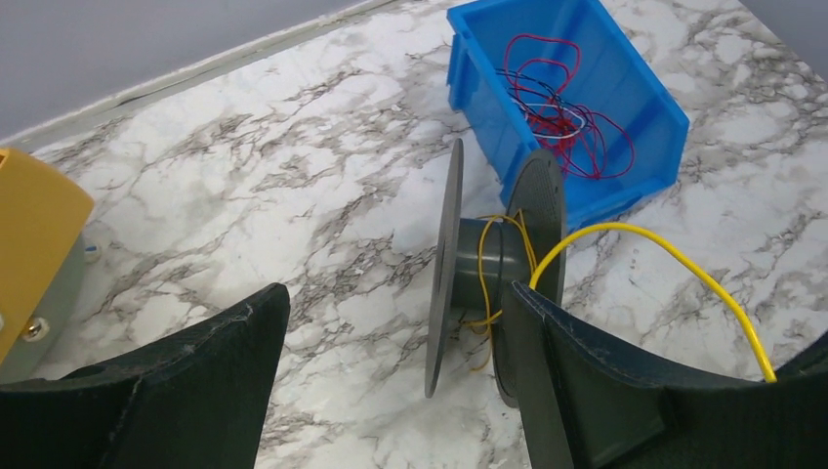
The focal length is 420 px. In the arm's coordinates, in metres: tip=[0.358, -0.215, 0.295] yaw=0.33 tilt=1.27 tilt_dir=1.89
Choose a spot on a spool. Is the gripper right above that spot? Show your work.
Spool: pixel (536, 200)
Spot straight below the gripper: (398, 371)
Gap right in the picture ≈ 0.100 m
Gap up in the picture ≈ 0.105 m
Picture right, in the arm's axes = (cos(yaw), sin(yaw)) = (cos(0.33), sin(0.33)) = (0.946, 0.324)
Picture up, in the arm's axes = (-sin(yaw), cos(yaw)) = (-0.324, 0.946)
Move = gap right * picture right + gap up * picture up = 0.100 * (0.946, 0.324) + 0.105 * (-0.324, 0.946) = (0.061, 0.132) m
New position = tip + move = (0.358, -0.215) + (0.061, 0.132) = (0.419, -0.083) m
Distance to move = sqrt(0.061^2 + 0.132^2) = 0.145 m
Lined up (within 0.02 m)? 0.145 >= 0.02, so no
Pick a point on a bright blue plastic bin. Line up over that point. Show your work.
Bright blue plastic bin: pixel (616, 87)
Spot straight below the gripper: (398, 371)
Gap right in the picture ≈ 0.221 m
Gap up in the picture ≈ 0.270 m
Picture right, in the arm's axes = (cos(yaw), sin(yaw)) = (cos(0.33), sin(0.33)) = (0.946, 0.324)
Picture up, in the arm's axes = (-sin(yaw), cos(yaw)) = (-0.324, 0.946)
Move = gap right * picture right + gap up * picture up = 0.221 * (0.946, 0.324) + 0.270 * (-0.324, 0.946) = (0.122, 0.327) m
New position = tip + move = (0.358, -0.215) + (0.122, 0.327) = (0.480, 0.112) m
Distance to move = sqrt(0.122^2 + 0.327^2) = 0.349 m
Already lined up (within 0.02 m)? 0.349 >= 0.02, so no
